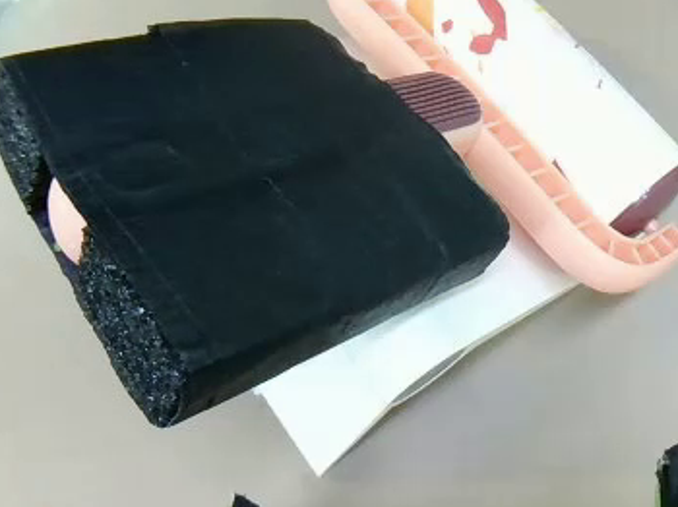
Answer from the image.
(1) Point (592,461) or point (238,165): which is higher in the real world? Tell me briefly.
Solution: The one that's higher is point (238,165).
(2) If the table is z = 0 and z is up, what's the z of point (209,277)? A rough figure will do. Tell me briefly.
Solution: Relative to the table, the height of point (209,277) is 14 cm.
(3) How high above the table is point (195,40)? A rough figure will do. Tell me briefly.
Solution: Point (195,40) is 12 cm above the table.
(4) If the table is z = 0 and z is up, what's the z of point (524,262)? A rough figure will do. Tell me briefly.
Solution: Point (524,262) is 5 cm above the table.
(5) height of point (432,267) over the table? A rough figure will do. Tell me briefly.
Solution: Measured up from the table, point (432,267) is at 11 cm.
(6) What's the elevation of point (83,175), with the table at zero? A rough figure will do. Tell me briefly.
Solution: Measured up from the table, point (83,175) is at 15 cm.
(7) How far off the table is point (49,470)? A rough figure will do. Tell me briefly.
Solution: Relative to the table, the height of point (49,470) is 0 cm.
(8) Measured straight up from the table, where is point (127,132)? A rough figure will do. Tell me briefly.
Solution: Measured up from the table, point (127,132) is at 14 cm.
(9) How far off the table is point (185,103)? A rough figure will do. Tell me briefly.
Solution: Point (185,103) is 13 cm above the table.
